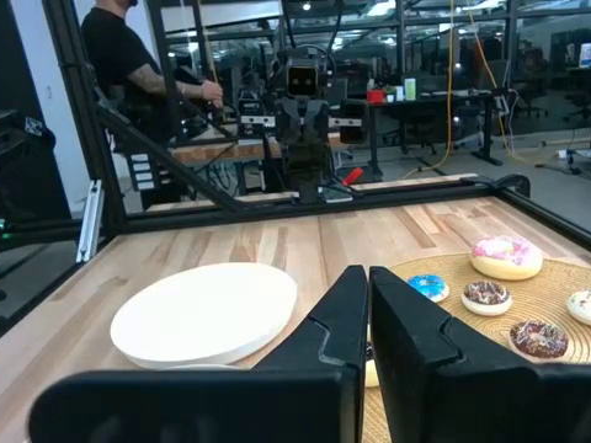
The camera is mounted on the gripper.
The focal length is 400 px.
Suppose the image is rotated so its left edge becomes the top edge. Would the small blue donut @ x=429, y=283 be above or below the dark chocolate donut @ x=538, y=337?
Above
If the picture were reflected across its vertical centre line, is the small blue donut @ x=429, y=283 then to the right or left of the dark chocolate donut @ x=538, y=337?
Right
